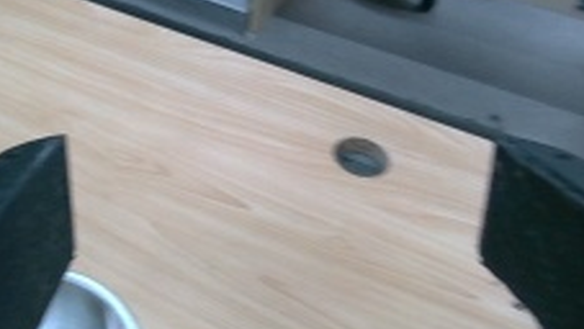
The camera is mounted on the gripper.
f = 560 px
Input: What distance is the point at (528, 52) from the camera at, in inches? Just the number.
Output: 72.3
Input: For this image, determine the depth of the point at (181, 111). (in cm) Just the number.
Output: 50.4
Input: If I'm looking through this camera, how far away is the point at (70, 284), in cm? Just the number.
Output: 36.1
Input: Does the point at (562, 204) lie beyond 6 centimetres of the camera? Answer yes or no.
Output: Yes.
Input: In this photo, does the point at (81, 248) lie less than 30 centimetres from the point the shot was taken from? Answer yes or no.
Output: No.
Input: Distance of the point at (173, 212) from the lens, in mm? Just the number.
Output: 422
